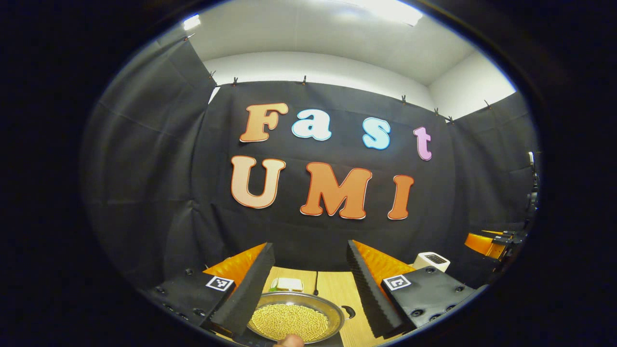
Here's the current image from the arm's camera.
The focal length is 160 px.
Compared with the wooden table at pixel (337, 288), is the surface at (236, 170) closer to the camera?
No
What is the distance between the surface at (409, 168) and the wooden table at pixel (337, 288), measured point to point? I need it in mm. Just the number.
778
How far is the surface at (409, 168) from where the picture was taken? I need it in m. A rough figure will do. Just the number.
0.70
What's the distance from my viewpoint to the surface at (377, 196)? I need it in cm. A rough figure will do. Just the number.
72
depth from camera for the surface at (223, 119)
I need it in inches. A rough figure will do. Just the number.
31
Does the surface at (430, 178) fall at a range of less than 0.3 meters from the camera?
No
